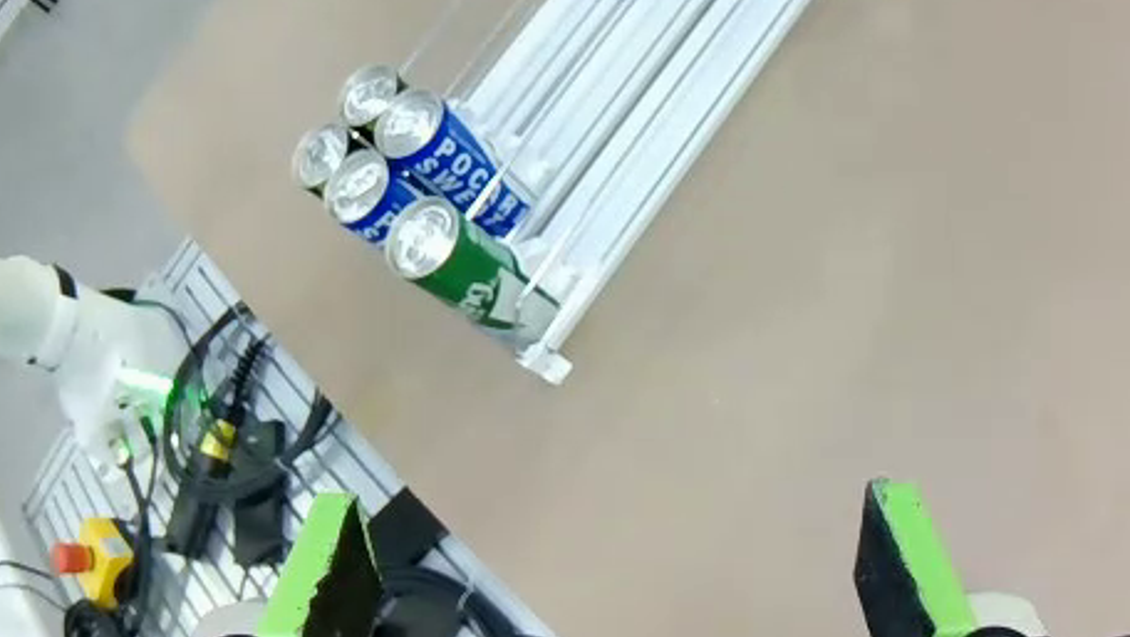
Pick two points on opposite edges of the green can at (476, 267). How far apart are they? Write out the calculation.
Actual size ≈ 4.8 cm
Edge pixels: (448, 304), (497, 241)
Size in pixels = √((497 - 448)² + (304 - 241)²) = 80 px
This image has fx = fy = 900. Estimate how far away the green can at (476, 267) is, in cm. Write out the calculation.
Distance from the camera = focal length · actual size / size in pixels = 900 · 4.8 / 80 = 54.0 cm
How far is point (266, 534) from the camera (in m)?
0.815
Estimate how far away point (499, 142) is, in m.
0.704
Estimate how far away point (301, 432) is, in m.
0.835
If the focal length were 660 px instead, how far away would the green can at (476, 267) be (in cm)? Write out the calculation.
Distance from the camera = focal length · actual size / size in pixels = 660 · 4.8 / 80 = 39.6 cm
